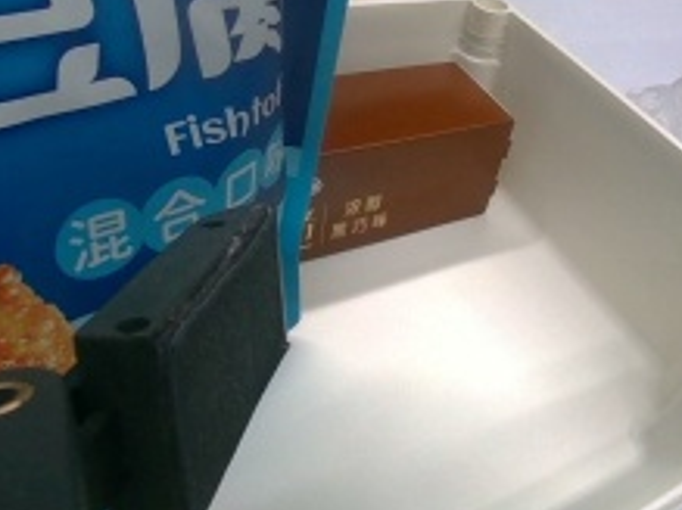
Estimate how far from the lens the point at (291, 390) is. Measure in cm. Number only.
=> 23.5
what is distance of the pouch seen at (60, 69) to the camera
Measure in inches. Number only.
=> 4.8
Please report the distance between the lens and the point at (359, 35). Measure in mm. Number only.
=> 277
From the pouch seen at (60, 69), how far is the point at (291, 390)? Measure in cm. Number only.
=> 14.0
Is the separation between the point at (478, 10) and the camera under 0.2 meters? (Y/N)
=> N
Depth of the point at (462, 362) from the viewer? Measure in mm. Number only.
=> 249
